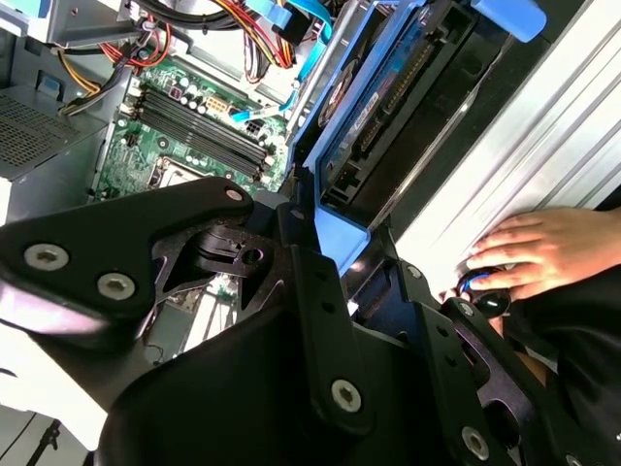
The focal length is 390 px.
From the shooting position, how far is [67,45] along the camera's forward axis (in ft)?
0.766

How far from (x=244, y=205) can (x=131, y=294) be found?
0.046 m

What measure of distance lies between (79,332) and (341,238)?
97 millimetres

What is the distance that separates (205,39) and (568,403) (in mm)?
657

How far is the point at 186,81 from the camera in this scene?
36.7 cm

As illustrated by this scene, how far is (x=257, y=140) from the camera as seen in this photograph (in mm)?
396

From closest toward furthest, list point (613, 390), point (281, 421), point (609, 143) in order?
1. point (281, 421)
2. point (609, 143)
3. point (613, 390)

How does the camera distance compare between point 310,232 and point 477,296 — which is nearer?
point 310,232

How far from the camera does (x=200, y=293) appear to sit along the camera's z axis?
1.614 feet

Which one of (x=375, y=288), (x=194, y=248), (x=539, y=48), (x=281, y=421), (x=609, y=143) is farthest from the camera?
(x=609, y=143)

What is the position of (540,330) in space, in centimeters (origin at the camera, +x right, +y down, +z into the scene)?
(33.2, 14.2, 54.5)

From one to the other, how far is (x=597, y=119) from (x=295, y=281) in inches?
17.93

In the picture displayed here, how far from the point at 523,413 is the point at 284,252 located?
7.0 centimetres

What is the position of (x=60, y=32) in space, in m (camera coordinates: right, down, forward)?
(-0.152, -0.121, 0.232)

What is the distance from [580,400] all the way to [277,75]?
0.579 meters

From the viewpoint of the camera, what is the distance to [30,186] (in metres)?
0.302

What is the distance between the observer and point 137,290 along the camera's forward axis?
6.6 centimetres

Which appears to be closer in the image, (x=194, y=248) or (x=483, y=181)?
(x=194, y=248)

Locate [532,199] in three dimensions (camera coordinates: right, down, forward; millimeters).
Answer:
(262, -37, 447)

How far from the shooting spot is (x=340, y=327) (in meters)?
0.078

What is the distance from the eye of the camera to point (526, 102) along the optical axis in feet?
1.287

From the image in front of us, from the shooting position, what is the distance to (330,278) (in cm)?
9.1

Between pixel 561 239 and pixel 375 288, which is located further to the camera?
pixel 561 239
